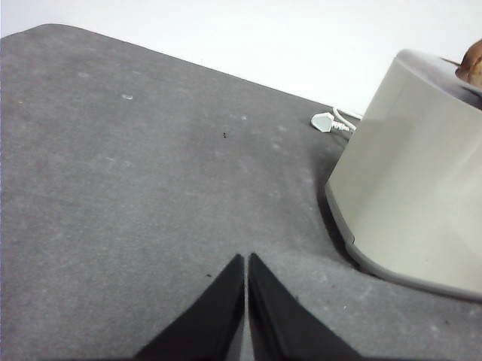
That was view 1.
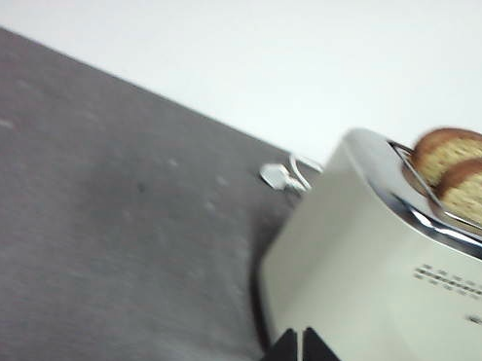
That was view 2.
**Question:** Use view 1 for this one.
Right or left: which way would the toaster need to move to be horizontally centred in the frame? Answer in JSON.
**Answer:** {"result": "left"}

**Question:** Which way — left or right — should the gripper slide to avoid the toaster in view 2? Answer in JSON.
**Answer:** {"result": "left"}

